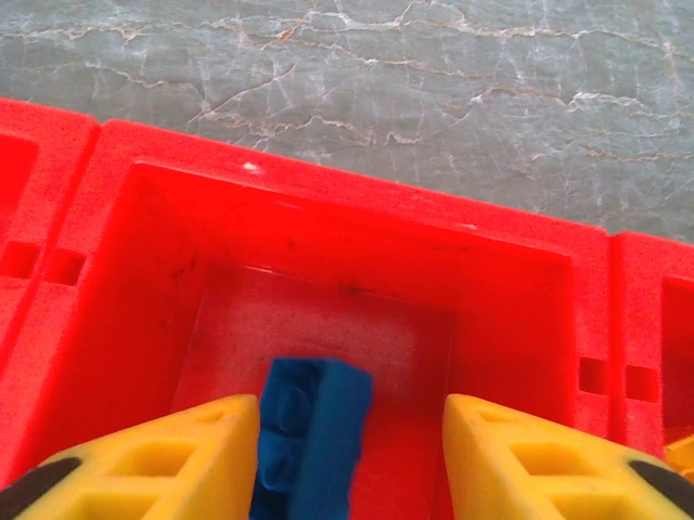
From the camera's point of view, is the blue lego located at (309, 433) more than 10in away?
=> No
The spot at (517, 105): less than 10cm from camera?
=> No
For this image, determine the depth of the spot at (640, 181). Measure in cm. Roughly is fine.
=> About 20cm
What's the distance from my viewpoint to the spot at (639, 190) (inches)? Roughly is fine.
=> About 8in
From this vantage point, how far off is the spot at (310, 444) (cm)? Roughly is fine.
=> About 12cm
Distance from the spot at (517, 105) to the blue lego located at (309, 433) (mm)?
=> About 172mm
